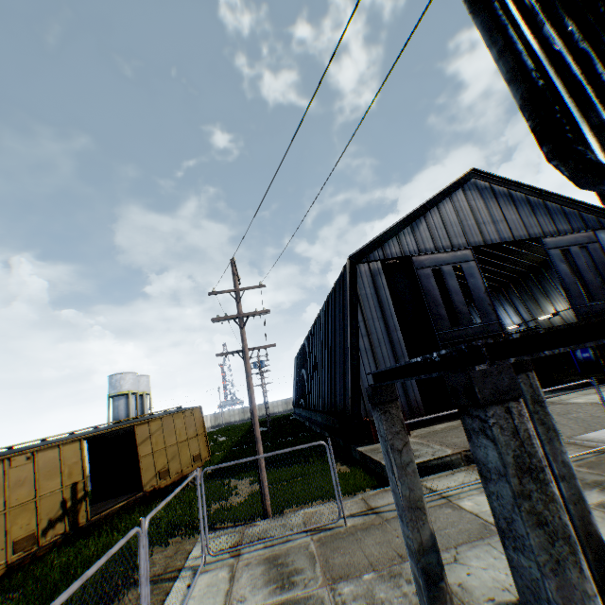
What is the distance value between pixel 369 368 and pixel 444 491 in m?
9.47

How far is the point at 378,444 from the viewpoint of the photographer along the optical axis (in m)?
15.1

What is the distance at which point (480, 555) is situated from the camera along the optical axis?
580 centimetres

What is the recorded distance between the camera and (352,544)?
281 inches

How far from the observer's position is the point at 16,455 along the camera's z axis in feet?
34.1

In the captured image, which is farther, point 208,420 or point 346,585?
point 208,420

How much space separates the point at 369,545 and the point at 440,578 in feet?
13.7

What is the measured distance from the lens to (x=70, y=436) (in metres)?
13.0

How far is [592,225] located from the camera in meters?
23.2

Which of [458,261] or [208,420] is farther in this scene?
[208,420]

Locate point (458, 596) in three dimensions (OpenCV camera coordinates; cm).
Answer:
(251, 476, 489)

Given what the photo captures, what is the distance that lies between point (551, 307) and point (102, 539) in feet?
132

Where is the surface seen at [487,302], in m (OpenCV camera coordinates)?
(12.23, 0.03, 20.02)

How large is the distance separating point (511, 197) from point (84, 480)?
3115 cm

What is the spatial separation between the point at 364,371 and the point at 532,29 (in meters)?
17.1

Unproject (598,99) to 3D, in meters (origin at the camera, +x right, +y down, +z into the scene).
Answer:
(1.97, -1.35, 2.01)

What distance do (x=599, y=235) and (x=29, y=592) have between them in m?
35.4

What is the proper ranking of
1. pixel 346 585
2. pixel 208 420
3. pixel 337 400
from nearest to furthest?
pixel 346 585
pixel 337 400
pixel 208 420

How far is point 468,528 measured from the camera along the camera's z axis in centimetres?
681

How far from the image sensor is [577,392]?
18156 mm

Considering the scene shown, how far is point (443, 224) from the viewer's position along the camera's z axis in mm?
21828

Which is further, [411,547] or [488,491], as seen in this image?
[411,547]

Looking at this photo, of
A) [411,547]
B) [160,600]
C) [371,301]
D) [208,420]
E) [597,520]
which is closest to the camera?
[411,547]
